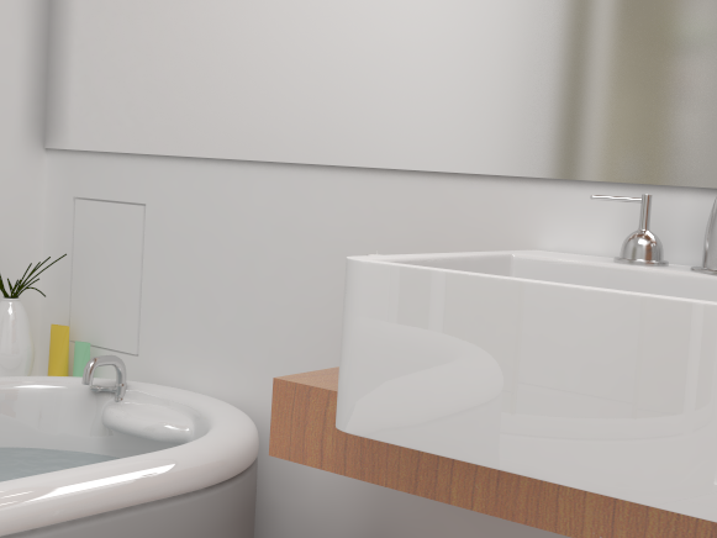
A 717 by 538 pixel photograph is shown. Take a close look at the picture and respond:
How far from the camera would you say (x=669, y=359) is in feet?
3.67

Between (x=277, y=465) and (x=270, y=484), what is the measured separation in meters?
0.04

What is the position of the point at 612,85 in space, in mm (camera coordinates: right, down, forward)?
(397, -286, 1714)

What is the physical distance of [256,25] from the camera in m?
2.15

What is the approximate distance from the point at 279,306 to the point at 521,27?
2.36ft

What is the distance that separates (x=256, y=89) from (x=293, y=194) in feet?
0.74

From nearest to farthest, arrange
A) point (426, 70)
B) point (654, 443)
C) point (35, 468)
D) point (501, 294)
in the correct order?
point (654, 443), point (501, 294), point (426, 70), point (35, 468)

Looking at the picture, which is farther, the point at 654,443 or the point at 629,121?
the point at 629,121

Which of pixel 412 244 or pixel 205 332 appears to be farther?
pixel 205 332

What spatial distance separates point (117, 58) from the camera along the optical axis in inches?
93.9

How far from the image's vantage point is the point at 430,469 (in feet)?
4.99

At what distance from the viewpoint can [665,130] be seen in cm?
167

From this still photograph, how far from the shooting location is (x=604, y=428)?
3.82 ft

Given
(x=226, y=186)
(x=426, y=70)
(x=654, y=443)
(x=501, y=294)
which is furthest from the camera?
(x=226, y=186)

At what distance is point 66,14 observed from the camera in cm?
248

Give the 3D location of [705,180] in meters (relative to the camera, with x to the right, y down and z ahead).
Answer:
(0.52, -0.13, 1.63)

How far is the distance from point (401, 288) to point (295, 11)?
95 cm

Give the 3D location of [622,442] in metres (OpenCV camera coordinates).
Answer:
(0.28, 0.18, 1.15)

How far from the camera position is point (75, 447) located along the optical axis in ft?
7.33

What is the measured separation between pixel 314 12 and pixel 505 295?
101cm

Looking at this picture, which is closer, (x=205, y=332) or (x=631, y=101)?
(x=631, y=101)

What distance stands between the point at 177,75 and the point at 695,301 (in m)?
1.45

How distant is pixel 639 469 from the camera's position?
114cm
